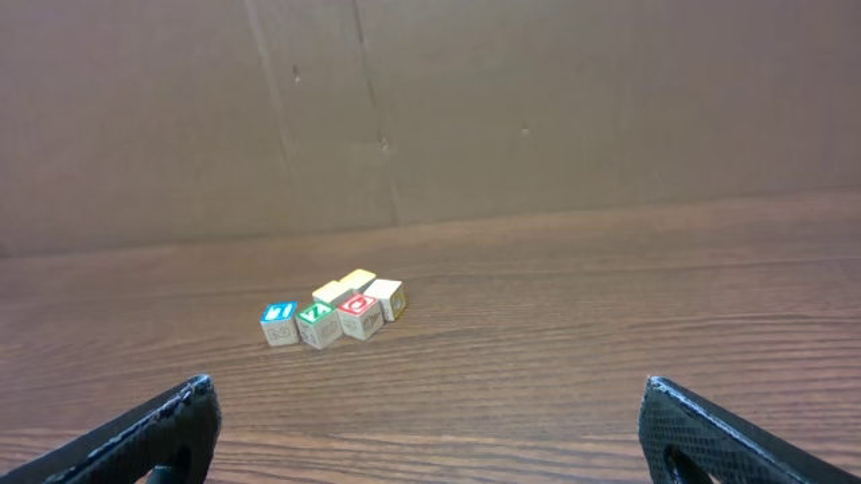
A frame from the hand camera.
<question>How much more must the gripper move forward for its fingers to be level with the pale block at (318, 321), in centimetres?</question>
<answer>26.5 centimetres</answer>
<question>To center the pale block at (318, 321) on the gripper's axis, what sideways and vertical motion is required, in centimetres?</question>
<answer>left 10.3 centimetres, then down 16.6 centimetres</answer>
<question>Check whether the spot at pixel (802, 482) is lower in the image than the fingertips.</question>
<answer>yes</answer>
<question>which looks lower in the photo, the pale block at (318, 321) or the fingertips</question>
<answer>the fingertips</answer>
